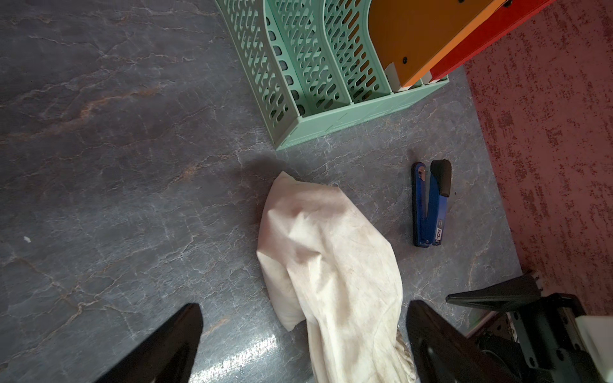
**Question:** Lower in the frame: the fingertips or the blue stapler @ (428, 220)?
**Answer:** The fingertips

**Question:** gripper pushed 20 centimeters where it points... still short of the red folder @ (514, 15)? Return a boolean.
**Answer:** True

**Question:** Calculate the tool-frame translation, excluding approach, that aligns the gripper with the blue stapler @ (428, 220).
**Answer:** 22.5 centimeters to the right and 13.2 centimeters down

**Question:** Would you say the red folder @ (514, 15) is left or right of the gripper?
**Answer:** right

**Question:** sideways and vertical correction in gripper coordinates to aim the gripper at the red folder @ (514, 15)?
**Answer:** 24.5 centimeters to the right and 14.5 centimeters up

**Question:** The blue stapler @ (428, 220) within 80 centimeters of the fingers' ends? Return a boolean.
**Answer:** True

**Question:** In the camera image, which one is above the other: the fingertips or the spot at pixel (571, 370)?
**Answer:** The fingertips

